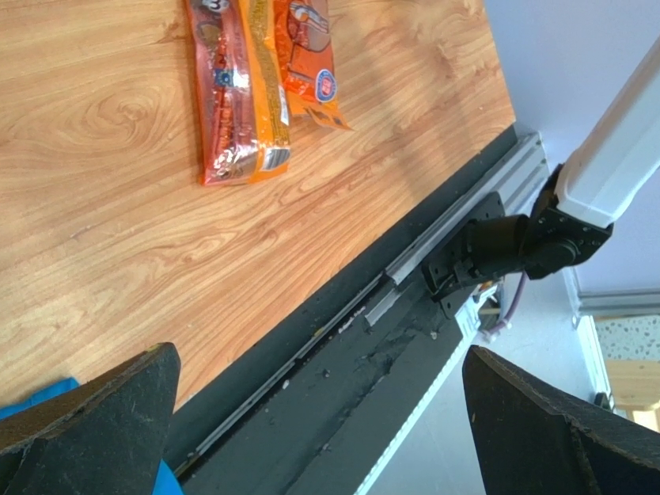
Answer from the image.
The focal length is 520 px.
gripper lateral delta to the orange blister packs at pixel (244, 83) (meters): left 0.052
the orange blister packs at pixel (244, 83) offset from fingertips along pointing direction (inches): 9.0
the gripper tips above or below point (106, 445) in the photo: above
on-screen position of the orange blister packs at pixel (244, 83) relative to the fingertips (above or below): above
